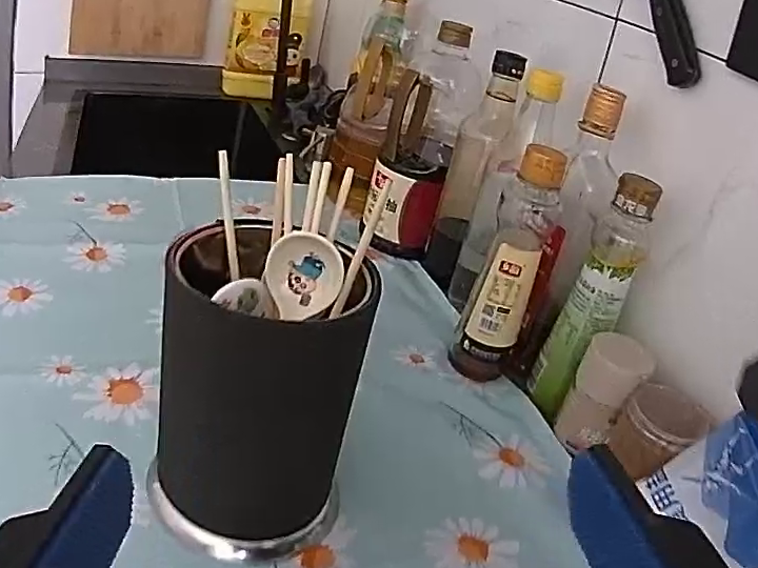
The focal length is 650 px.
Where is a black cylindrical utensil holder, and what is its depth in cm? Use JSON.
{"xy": [255, 396], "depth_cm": 29.4}
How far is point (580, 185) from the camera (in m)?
0.489
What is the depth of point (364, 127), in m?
0.758
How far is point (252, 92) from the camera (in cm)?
116.2
